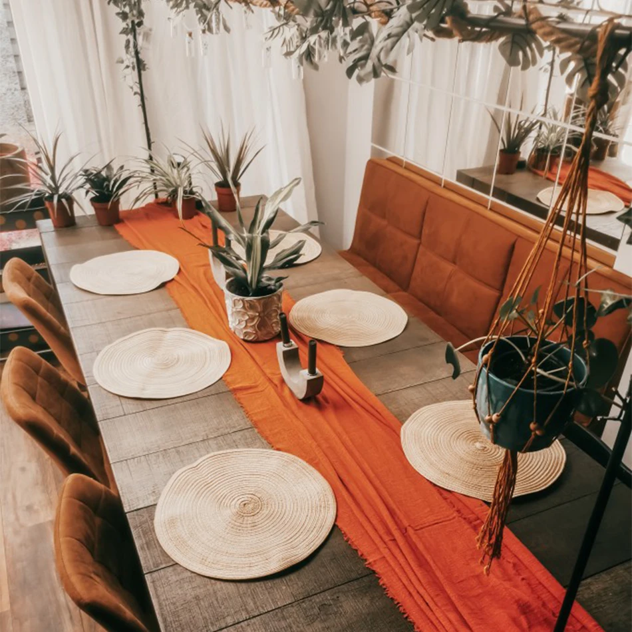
From the viewpoint of this photo, the teal ceramic pot seen at column 524, row 402 is 1.3m away.
Based on the photo, the length of the round woven placemat seen at column 244, row 513 is estimated at 0.3m.
Tip to tip, the macrame rope tassel measures about 0.2m.
The macrame rope tassel lies at roughly 1.4m from the camera.
The round woven placemat seen at column 244, row 513 lies at roughly 1.6m from the camera.
The actual distance between the macrame rope tassel seen at column 497, row 511 and the teal ceramic pot seen at column 524, row 402 is close to 0.2m.
